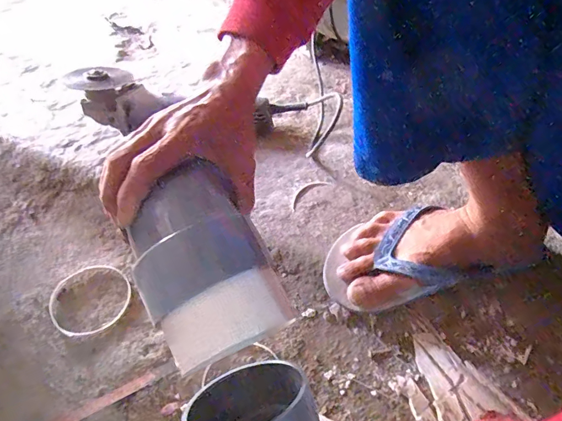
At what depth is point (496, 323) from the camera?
17.45 inches

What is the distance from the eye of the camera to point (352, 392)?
413mm

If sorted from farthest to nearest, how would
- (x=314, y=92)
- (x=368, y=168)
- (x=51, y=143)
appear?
(x=314, y=92), (x=51, y=143), (x=368, y=168)

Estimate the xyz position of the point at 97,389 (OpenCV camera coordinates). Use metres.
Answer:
(-0.185, 0.182, 0.413)

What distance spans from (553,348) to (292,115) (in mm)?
463

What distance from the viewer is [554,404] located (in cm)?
40.6

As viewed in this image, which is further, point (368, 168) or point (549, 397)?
point (549, 397)

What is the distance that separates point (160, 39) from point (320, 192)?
58.9 cm

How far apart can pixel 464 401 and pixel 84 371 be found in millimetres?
386

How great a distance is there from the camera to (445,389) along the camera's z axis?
16.03 inches

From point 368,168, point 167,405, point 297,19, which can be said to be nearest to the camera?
point 368,168

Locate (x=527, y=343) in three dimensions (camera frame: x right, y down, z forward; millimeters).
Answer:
(262, 141, 433)

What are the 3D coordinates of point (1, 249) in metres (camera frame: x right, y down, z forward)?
(-0.370, 0.051, 0.541)

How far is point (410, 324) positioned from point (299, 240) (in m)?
0.156

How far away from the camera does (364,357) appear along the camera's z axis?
1.422 ft

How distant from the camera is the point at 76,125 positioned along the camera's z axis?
2.174 ft

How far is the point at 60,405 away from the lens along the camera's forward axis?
0.403 m

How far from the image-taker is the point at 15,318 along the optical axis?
468 mm

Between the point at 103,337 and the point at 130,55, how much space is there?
2.003 ft

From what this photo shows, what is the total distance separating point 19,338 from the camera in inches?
17.75

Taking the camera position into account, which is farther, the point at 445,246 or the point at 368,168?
the point at 445,246

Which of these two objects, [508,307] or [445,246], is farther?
[508,307]

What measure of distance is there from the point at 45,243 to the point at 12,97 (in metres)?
0.342
